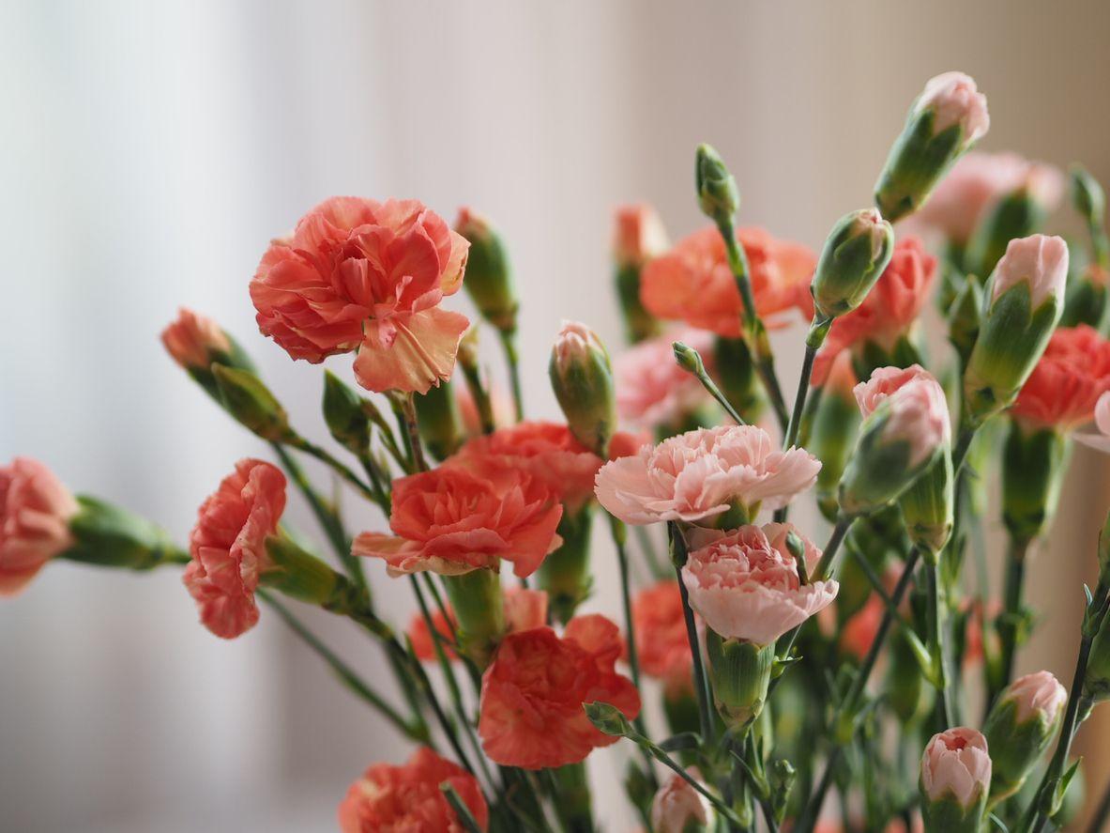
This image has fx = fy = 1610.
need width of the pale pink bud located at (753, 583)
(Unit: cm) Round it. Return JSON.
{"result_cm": 3}
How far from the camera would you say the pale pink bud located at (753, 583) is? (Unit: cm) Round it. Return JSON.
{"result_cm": 28}
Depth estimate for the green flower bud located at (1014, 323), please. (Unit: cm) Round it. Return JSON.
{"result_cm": 32}
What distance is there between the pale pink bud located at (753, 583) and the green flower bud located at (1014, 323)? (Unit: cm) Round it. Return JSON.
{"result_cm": 8}
